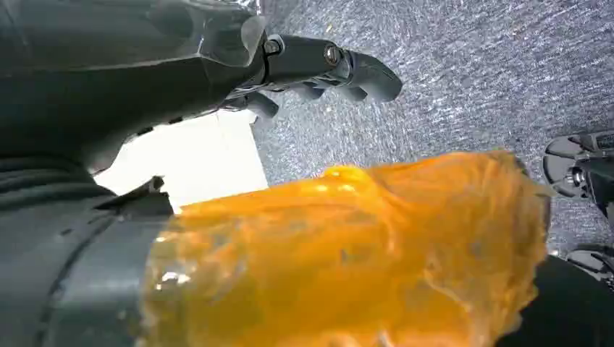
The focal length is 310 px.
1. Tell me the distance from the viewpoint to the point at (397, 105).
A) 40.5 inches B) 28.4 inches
B
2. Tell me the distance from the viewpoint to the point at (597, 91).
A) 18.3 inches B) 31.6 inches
A
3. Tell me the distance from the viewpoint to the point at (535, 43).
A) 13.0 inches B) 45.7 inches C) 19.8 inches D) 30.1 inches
C
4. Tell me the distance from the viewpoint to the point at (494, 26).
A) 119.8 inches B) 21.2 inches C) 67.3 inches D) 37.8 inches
B
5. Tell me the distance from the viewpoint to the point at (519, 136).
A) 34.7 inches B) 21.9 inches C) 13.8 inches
B
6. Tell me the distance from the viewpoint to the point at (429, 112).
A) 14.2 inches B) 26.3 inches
B
